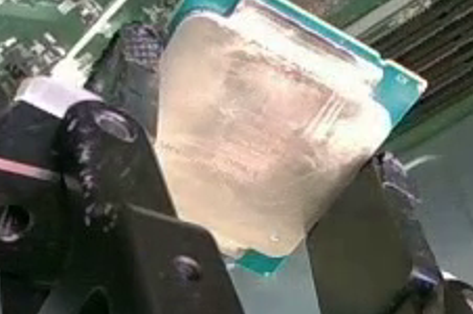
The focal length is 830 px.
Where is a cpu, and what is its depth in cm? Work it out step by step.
Location: (275, 103)
Opposite edges: (158, 69), (348, 179)
Size in pixels = √((348 − 158)² + (179 − 69)²) = 220 px
True size ≈ 4.0 cm
Distance from the camera = focal length × true size / size in pixels = 830 × 4.0 / 220 = 15.1 cm
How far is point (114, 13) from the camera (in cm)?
28.9
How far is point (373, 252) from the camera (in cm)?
13.7
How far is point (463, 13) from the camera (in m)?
0.285
